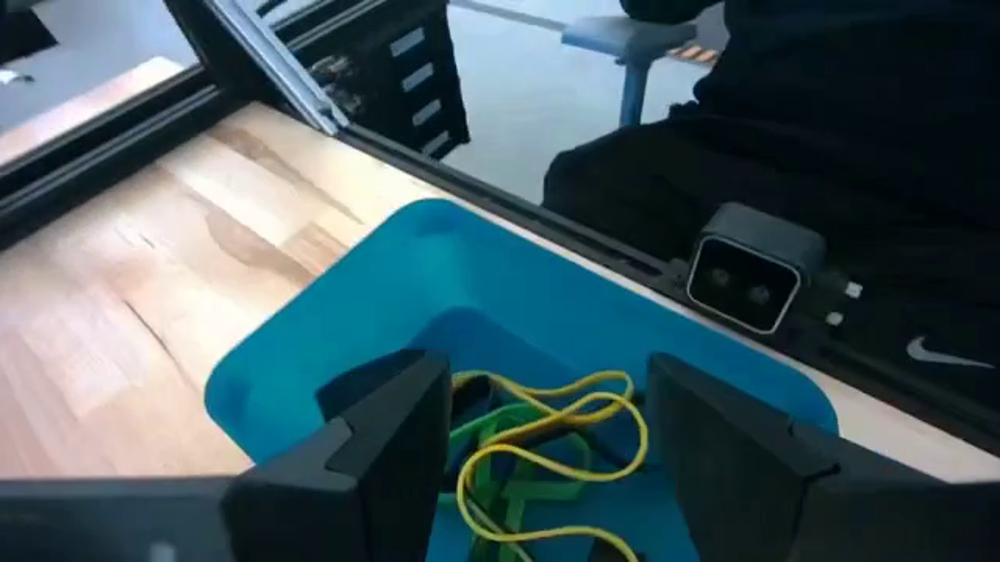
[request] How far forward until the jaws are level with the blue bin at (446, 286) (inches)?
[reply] About 6.0 inches.
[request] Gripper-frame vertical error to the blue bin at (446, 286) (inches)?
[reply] It's 1.4 inches down.
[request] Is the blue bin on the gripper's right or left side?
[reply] Left, I think.
